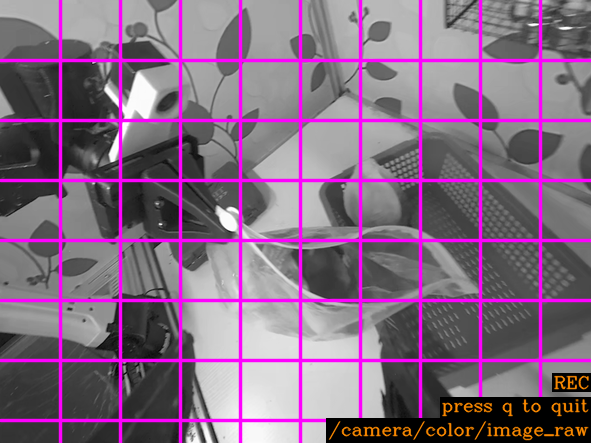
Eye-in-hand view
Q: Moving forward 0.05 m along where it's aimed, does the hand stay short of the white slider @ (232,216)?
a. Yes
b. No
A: a. Yes
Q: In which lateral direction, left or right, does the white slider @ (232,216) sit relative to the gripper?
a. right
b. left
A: b. left
